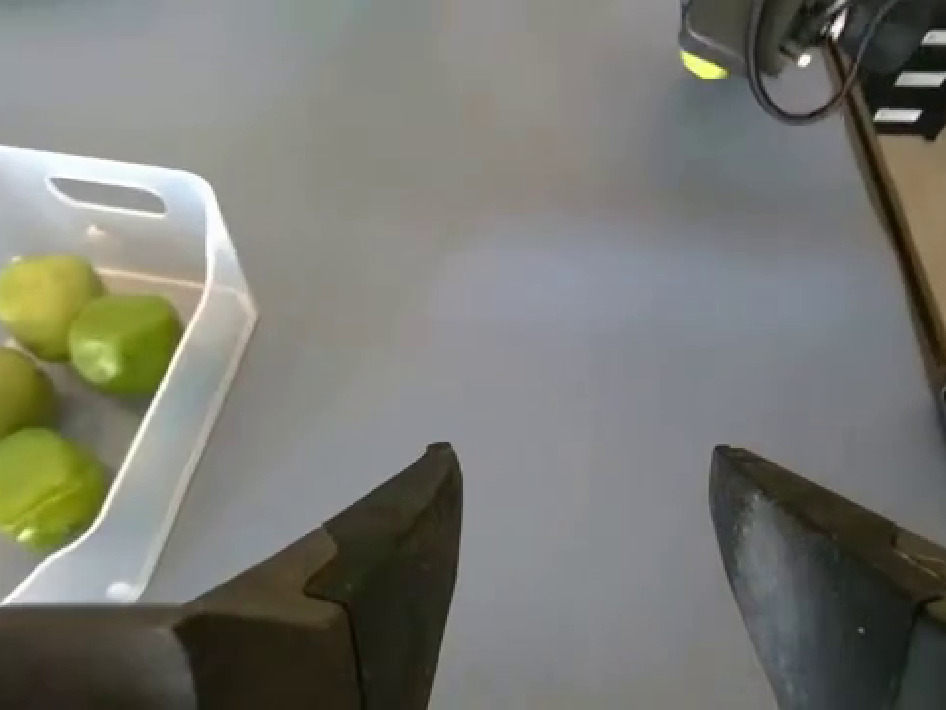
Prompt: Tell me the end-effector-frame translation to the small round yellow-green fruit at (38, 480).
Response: left by 21.2 cm, down by 7.8 cm, forward by 12.9 cm

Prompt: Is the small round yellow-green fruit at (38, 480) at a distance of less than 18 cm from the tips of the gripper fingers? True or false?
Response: false

